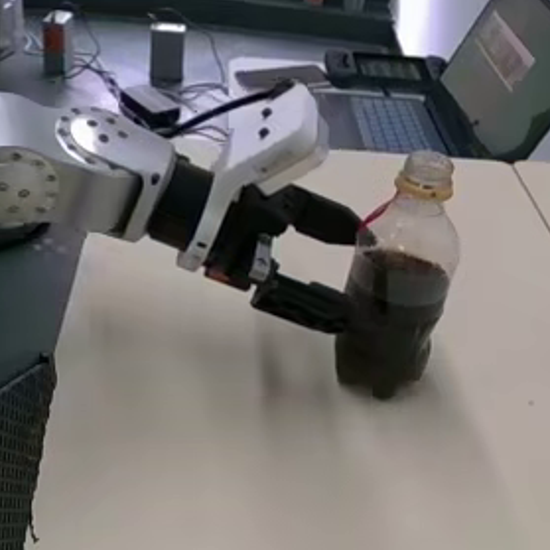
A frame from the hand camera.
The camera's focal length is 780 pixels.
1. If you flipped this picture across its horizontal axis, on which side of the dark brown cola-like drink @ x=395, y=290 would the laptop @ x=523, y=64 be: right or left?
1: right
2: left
1
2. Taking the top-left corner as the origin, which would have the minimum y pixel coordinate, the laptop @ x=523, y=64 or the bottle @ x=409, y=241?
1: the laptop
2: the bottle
1
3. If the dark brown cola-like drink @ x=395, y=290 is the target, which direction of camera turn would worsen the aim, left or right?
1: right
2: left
2
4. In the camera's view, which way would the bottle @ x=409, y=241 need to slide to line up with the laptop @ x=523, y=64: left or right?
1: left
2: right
2
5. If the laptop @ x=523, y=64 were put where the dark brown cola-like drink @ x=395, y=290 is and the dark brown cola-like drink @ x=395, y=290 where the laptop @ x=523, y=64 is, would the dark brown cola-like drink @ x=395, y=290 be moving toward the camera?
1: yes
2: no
2
